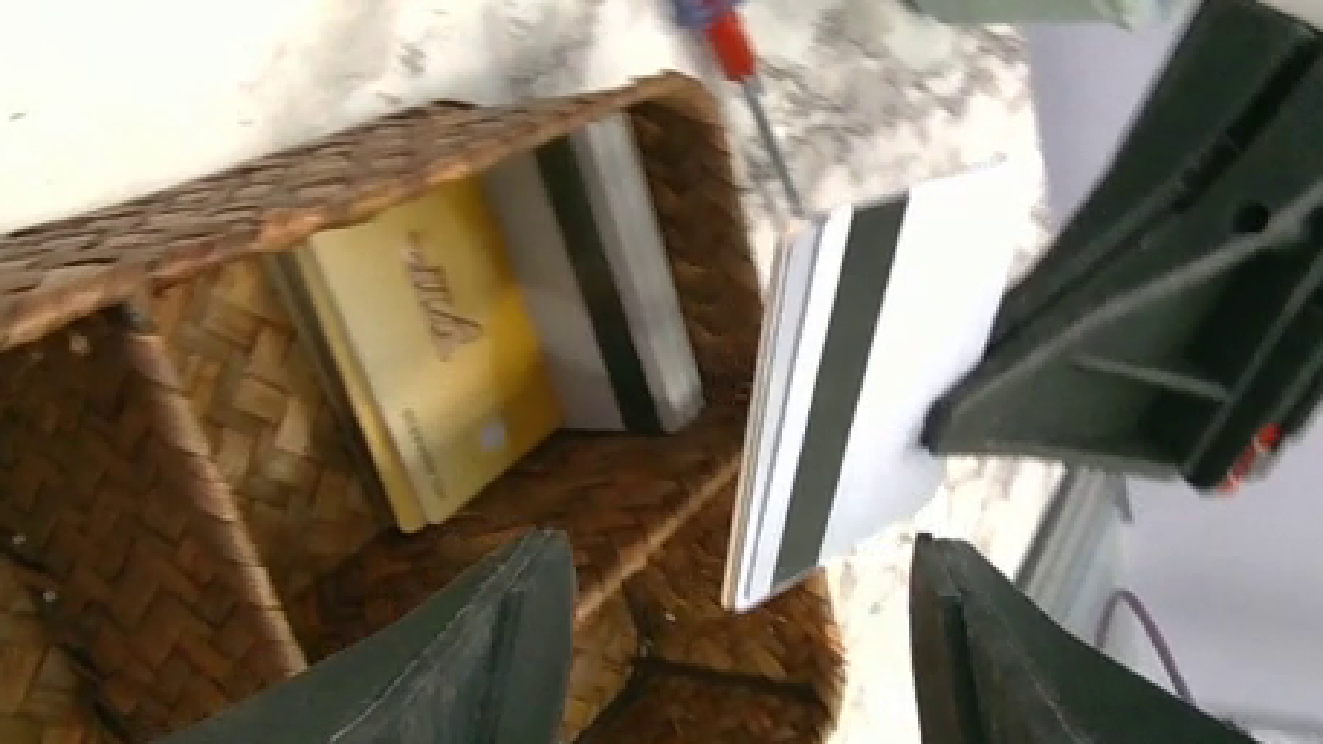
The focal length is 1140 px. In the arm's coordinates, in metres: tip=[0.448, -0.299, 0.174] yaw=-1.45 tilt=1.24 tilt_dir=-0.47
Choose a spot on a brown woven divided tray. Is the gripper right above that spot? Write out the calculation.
Brown woven divided tray: at (117, 519)
Going straight down, the gripper lands at: (112, 521)
Gap right in the picture ≈ -0.024 m
Gap up in the picture ≈ 0.003 m
Picture right, in the arm's axes = (cos(yaw), sin(yaw)) = (cos(-1.45), sin(-1.45)) = (0.121, -0.993)
Picture up, in the arm's axes = (-sin(yaw), cos(yaw)) = (0.993, 0.121)
Move = gap right * picture right + gap up * picture up = -0.024 * (0.121, -0.993) + 0.003 * (0.993, 0.121) = (0.000, 0.024) m
Target = tip + move = (0.448, -0.299) + (0.000, 0.024) = (0.448, -0.275) m
Distance to move = sqrt(0.000^2 + 0.024^2) = 0.024 m
Lined up (within 0.02 m)? 0.024 >= 0.02, so no
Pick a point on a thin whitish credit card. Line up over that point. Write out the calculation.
Thin whitish credit card: at (887, 288)
Going straight down, the gripper lands at: (112, 521)
Gap right in the picture ≈ 0.048 m
Gap up in the picture ≈ 0.041 m
Picture right, in the arm's axes = (cos(yaw), sin(yaw)) = (cos(-1.45), sin(-1.45)) = (0.121, -0.993)
Picture up, in the arm's axes = (-sin(yaw), cos(yaw)) = (0.993, 0.121)
Move = gap right * picture right + gap up * picture up = 0.048 * (0.121, -0.993) + 0.041 * (0.993, 0.121) = (0.047, -0.043) m
Target = tip + move = (0.448, -0.299) + (0.047, -0.043) = (0.495, -0.342) m
Distance to move = sqrt(0.047^2 + (-0.043)^2) = 0.064 m
Already lined up (within 0.02 m)? 0.064 >= 0.02, so no
